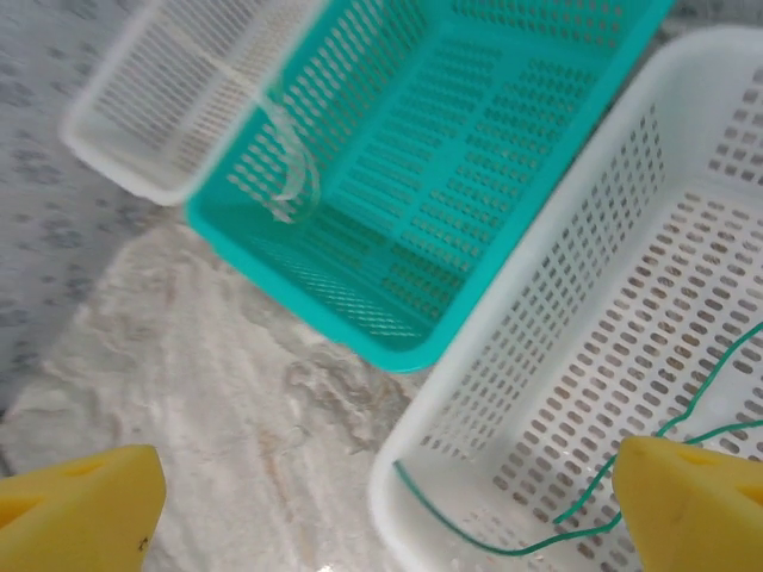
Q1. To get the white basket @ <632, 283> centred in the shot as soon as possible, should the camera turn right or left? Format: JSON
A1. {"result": "right"}

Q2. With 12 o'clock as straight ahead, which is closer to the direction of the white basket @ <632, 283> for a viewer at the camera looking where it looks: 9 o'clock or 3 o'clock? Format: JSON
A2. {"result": "3 o'clock"}

